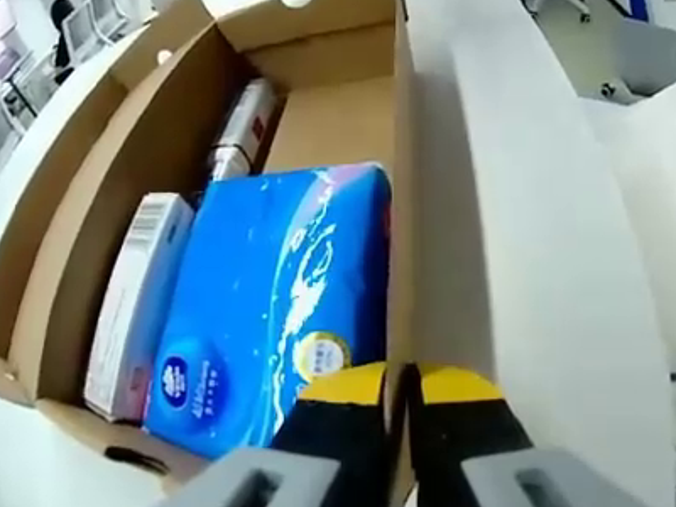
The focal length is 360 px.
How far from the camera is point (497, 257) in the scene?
17.9 centimetres

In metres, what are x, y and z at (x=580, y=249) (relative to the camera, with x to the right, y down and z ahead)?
(0.132, 0.001, 0.164)

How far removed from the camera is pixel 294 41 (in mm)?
245

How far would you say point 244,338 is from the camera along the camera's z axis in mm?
128

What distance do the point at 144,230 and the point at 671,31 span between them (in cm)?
136.9

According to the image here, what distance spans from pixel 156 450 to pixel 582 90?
5.134ft

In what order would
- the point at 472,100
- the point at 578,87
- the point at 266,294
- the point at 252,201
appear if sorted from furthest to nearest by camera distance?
the point at 578,87, the point at 472,100, the point at 252,201, the point at 266,294

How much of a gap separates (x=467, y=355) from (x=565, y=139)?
161mm

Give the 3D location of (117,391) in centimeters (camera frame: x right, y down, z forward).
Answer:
(-10.0, 6.4, 12.8)

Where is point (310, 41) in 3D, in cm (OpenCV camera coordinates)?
(-2.7, -16.4, 24.4)

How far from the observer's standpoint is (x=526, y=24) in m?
0.271

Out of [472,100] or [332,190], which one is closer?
[332,190]

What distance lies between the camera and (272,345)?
12.3 centimetres

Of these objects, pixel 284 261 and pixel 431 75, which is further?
pixel 431 75

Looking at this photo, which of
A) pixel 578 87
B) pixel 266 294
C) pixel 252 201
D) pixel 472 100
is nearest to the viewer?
pixel 266 294

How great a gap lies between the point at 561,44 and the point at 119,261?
1.832 metres

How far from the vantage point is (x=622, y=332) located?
0.136 metres

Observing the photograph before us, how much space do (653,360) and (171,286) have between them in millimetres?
246

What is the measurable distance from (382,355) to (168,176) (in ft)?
0.548

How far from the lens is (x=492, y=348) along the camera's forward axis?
0.158m

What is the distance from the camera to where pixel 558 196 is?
0.182 meters

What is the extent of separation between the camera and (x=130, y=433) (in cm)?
11.9

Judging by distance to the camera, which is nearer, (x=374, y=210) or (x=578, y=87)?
(x=374, y=210)
